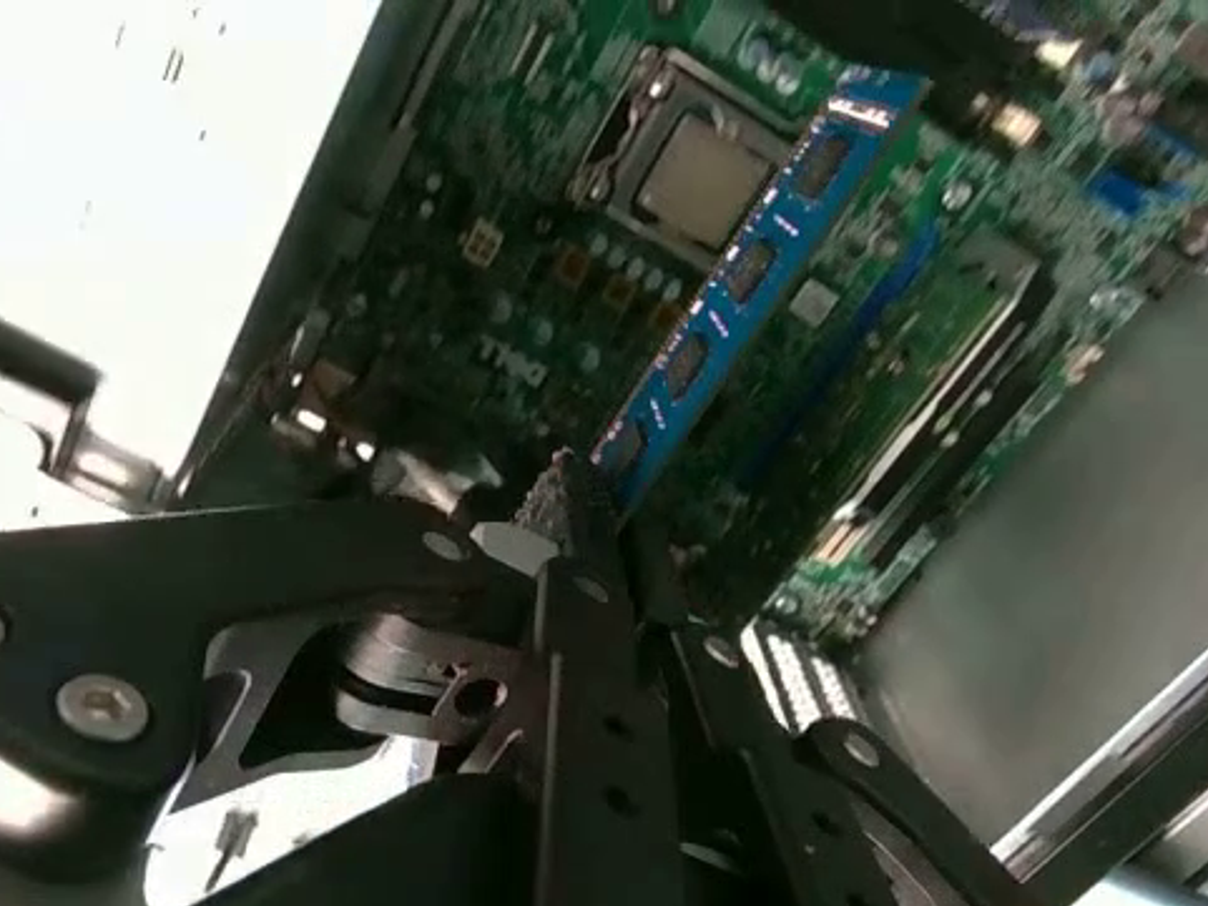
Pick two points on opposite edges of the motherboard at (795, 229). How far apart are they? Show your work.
Real size ≈ 25.0 cm
Edges: (428, 62), (1093, 366)
Apparent size = √((1093 - 428)² + (366 - 62)²) = 731 px
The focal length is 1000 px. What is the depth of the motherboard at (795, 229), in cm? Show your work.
Distance = focal length × real size / apparent size = 1000 × 25.0 / 731 = 34.2 cm
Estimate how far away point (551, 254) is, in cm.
33.7
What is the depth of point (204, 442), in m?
0.23
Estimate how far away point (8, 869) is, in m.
0.07
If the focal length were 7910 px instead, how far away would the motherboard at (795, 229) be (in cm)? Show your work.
Distance = focal length × real size / apparent size = 7910 × 25.0 / 731 = 270.5 cm
